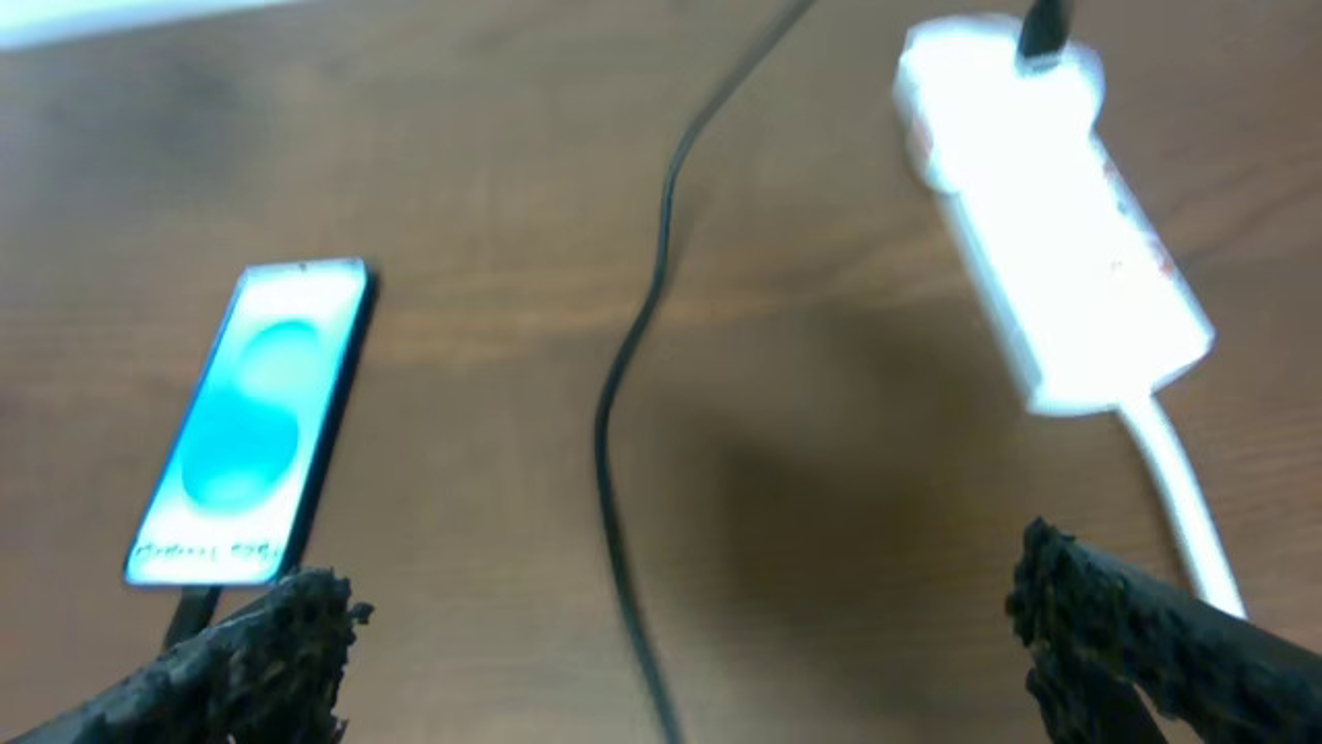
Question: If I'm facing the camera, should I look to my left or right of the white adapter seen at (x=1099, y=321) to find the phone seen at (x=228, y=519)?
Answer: right

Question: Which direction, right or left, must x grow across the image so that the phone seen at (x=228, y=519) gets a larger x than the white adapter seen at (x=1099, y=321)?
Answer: left

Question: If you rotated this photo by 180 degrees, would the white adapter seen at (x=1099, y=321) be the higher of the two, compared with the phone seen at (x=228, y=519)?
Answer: no

